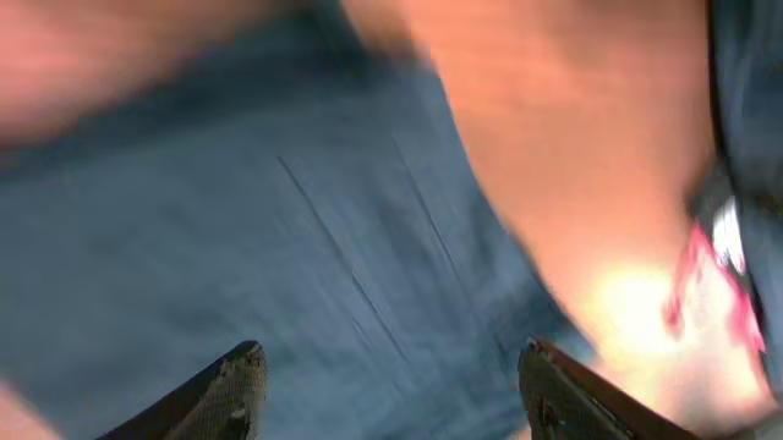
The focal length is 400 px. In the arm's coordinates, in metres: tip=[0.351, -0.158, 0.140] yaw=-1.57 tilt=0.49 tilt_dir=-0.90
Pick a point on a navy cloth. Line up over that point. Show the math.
Navy cloth: at (245, 232)
Where the gripper would land: (294, 240)
Gap right in the image ≈ -0.027 m
Gap up in the image ≈ 0.007 m
Image right, in the arm's axes = (cos(yaw), sin(yaw)) = (cos(-1.57), sin(-1.57)) = (0.001, -1.000)
Image up, in the arm's axes = (-sin(yaw), cos(yaw)) = (1.000, 0.001)
Move = gap right · image right + gap up · image up = -0.027 · (0.001, -1.000) + 0.007 · (1.000, 0.001) = (0.007, 0.027) m
Goal = tip + move = (0.351, -0.158) + (0.007, 0.027) = (0.358, -0.131) m
Length of the move = √(0.007² + 0.027²) = 0.028 m
Lined up before moving (within 0.02 m)? 0.028 ≥ 0.02, so no
